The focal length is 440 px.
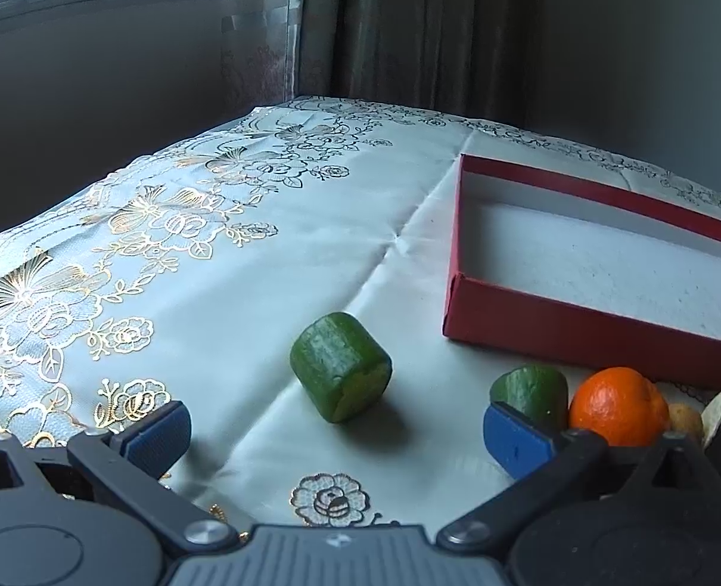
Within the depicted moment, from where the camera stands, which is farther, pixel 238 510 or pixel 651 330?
pixel 651 330

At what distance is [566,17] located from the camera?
1.00 metres

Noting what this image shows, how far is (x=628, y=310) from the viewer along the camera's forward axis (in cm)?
23.4

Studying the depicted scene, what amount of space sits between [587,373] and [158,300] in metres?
0.22

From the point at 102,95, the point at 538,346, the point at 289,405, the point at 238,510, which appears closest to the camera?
the point at 238,510

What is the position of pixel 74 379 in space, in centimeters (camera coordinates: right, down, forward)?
(-12.5, 3.8, 16.3)

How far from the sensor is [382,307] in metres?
0.23

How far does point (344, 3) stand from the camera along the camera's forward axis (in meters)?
0.65

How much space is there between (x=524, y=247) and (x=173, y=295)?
0.22 meters

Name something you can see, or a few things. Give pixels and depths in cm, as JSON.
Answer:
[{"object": "red box", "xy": [577, 337], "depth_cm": 18.3}, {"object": "orange", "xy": [619, 405], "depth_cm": 13.5}, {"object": "green cucumber chunk", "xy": [340, 368], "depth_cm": 15.3}]

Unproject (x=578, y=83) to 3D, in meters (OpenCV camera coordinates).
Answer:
(0.638, -0.603, 1.069)

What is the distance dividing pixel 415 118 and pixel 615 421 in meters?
0.50

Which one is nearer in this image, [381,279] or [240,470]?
[240,470]

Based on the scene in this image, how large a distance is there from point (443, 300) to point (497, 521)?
0.17 m

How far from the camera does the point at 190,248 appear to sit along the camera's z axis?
0.26 meters

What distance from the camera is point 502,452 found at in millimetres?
125

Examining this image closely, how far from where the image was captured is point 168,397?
163 mm

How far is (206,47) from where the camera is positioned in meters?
0.70
